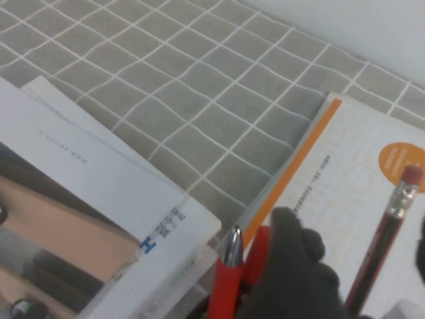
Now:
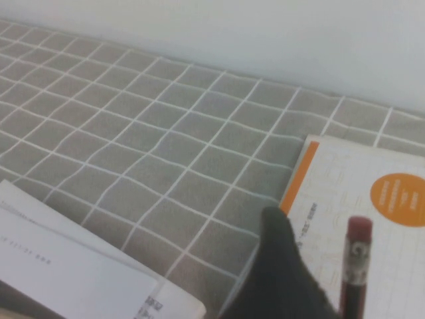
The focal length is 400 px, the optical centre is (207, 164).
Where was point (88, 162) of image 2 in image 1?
[117, 75]
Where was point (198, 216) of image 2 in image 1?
[218, 148]
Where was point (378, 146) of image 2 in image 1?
[391, 115]
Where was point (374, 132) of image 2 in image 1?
[390, 101]
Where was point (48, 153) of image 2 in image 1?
[77, 58]
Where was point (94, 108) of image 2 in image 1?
[126, 22]
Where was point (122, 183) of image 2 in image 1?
[150, 102]
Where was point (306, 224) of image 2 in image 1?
[318, 172]
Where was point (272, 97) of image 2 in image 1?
[302, 48]
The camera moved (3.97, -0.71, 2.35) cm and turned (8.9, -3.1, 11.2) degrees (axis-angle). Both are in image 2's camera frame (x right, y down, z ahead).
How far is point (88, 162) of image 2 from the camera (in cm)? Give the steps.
Match in image 1: (117, 75)
Lens distortion: small
With the camera's turn undone = (117, 75) rotated by (-8.9, 3.1, -11.2) degrees = (132, 155)
Shift in x = 132 − 88 = 44 px
Pixels from centre = 132 − 207 = -75 px
Depth = (focal length × move right − pixels from centre × move ahead) / shift = (400 × 3.97 − (-75) × 2.35) / 44 = (1588 − (-176.25)) / 44 = 1764.25 / 44 = 40.1 cm
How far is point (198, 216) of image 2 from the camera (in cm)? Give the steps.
Match in image 1: (218, 148)
Lens distortion: small
With the camera's turn undone = (218, 148) rotated by (-8.9, 3.1, -11.2) degrees = (242, 206)
Shift in x = 242 − 198 = 44 px
Pixels from centre = 242 − 207 = 35 px
Depth = (focal length × move right − pixels from centre × move ahead) / shift = (400 × 3.97 − 35 × 2.35) / 44 = (1588 − 82.25) / 44 = 1505.75 / 44 = 34.2 cm
